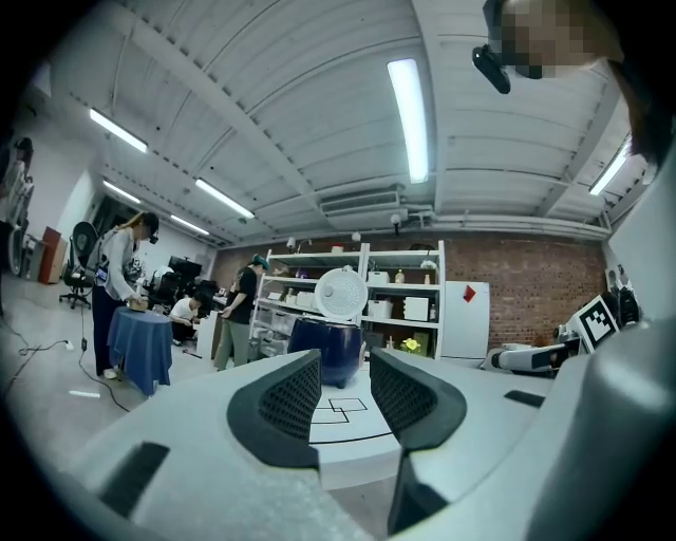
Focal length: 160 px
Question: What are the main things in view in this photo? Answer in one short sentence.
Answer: In view are a gripper, a dark blue rice cooker, white shelves with assorted items, a white fridge, a brick wall, a table with a blue cloth, an office chair, ceiling lights and several people.

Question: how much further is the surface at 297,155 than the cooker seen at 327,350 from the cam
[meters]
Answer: Close to 1.33m.

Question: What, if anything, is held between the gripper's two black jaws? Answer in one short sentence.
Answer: The gripper's jaws are open and hold nothing.

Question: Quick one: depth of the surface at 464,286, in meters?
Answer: 1.54m, roughly.

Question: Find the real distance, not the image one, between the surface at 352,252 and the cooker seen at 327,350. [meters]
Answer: I get 1.91m.

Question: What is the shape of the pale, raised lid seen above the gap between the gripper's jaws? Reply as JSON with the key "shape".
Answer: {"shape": "round"}

